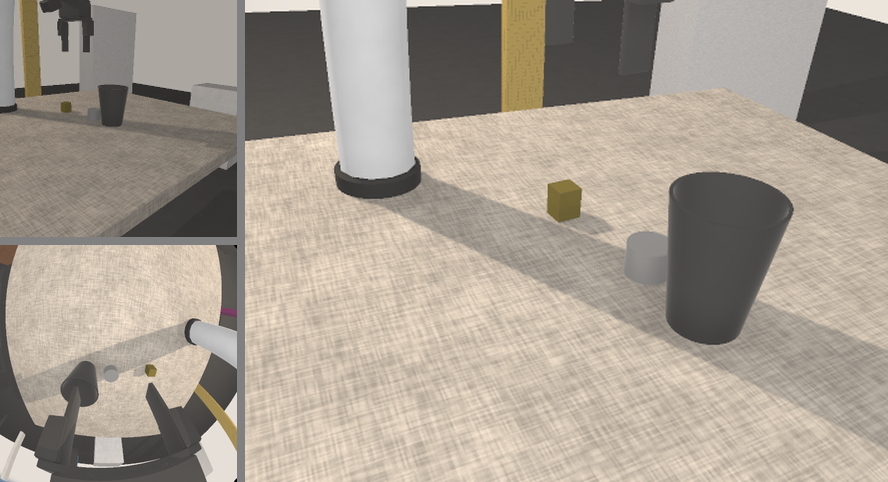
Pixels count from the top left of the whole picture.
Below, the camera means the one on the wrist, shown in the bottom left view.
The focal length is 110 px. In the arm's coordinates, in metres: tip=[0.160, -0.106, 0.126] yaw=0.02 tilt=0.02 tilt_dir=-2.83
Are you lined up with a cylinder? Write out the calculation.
Cylinder: at (110, 373)
Going straight down, the gripper lands at: (107, 343)
Error right in the picture ≈ 0.006 m
Error up in the picture ≈ -0.077 m
Picture right, in the arm's axes = (cos(yaw), sin(yaw)) = (cos(0.02), sin(0.02)) = (1.000, 0.020)
Picture up, in the arm's axes = (-sin(yaw), cos(yaw)) = (-0.020, 1.000)
Move = error right × picture right + error up × picture up = 0.006 × (1.000, 0.020) + (-0.077) × (-0.020, 1.000) = (0.008, -0.077) m
New position = tip + move = (0.160, -0.106) + (0.008, -0.077) = (0.168, -0.183) m
Length of the move = √(0.008² + (-0.077)²) = 0.077 m
Lined up (within 0.02 m)? 0.077 ≥ 0.02, so no
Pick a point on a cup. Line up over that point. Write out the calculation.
Cup: at (82, 385)
Going straight down, the gripper lands at: (107, 343)
Error right in the picture ≈ -0.074 m
Error up in the picture ≈ -0.111 m
Picture right, in the arm's axes = (cos(yaw), sin(yaw)) = (cos(0.02), sin(0.02)) = (1.000, 0.020)
Picture up, in the arm's axes = (-sin(yaw), cos(yaw)) = (-0.020, 1.000)
Move = error right × picture right + error up × picture up = -0.074 × (1.000, 0.020) + (-0.111) × (-0.020, 1.000) = (-0.072, -0.112) m
New position = tip + move = (0.160, -0.106) + (-0.072, -0.112) = (0.088, -0.218) m
Length of the move = √((-0.072)² + (-0.112)²) = 0.133 m
Lined up already (within 0.02 m)? 0.133 ≥ 0.02, so no
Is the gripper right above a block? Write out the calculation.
Block: at (150, 370)
Going straight down, the gripper lands at: (107, 343)
Error right in the picture ≈ 0.123 m
Error up in the picture ≈ -0.070 m
Picture right, in the arm's axes = (cos(yaw), sin(yaw)) = (cos(0.02), sin(0.02)) = (1.000, 0.020)
Picture up, in the arm's axes = (-sin(yaw), cos(yaw)) = (-0.020, 1.000)
Move = error right × picture right + error up × picture up = 0.123 × (1.000, 0.020) + (-0.070) × (-0.020, 1.000) = (0.124, -0.068) m
New position = tip + move = (0.160, -0.106) + (0.124, -0.068) = (0.284, -0.174) m
Length of the move = √(0.124² + (-0.068)²) = 0.141 m
Lined up (within 0.02 m)? 0.141 ≥ 0.02, so no
